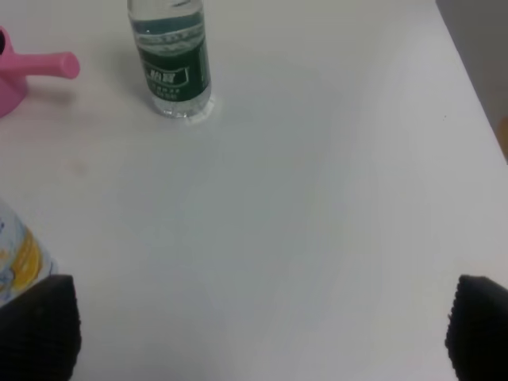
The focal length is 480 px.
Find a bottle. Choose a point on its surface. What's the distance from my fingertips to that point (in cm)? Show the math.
Where the fingertips would meet: pixel (270, 316), depth ≈ 12.0 cm
Bottle: pixel (168, 27), depth ≈ 39.0 cm
Forward = object depth − fingertip depth = 39.0 − 12.0 = 27.0 cm
Right of the fingertips ≈ -7.2 cm
Down from the fingertips ≈ -16.5 cm
Straight-line distance = √(forward² + right² + down²) = √(27.0² + (-7.2)² + (-16.5)²) = 32.5 cm
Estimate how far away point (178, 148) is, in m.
0.446
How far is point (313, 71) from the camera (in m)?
0.503
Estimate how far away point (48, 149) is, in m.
0.448
